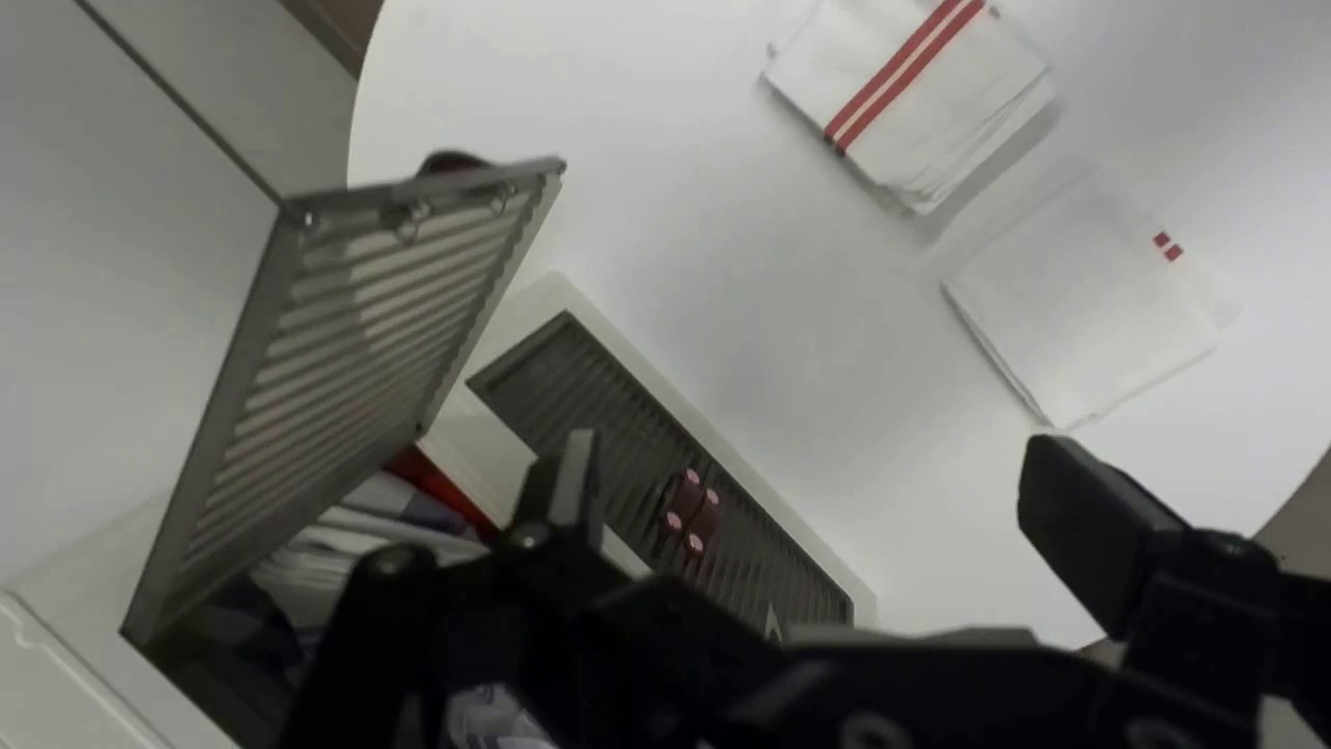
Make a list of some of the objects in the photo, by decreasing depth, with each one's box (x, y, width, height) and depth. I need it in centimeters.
folded white cloth: [943, 171, 298, 258]; 63.7 cm
folded white cloth: [764, 0, 291, 213]; 60.1 cm
white cloth: [251, 507, 236, 123]; 42.2 cm

